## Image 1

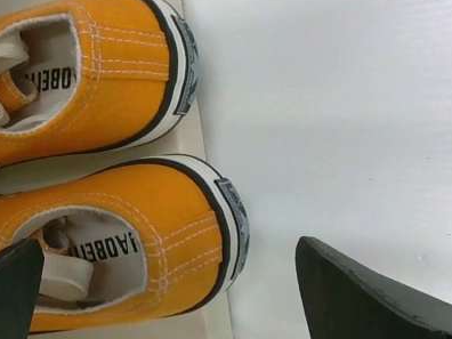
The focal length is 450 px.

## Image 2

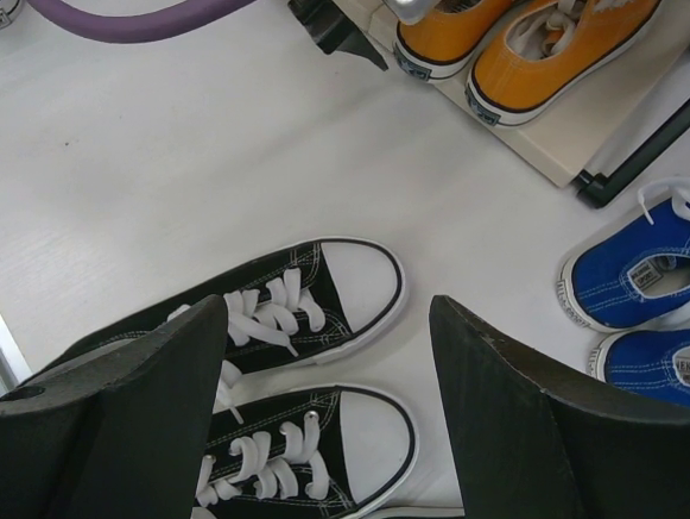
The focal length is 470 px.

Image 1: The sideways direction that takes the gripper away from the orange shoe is right.
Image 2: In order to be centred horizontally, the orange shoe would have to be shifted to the left.
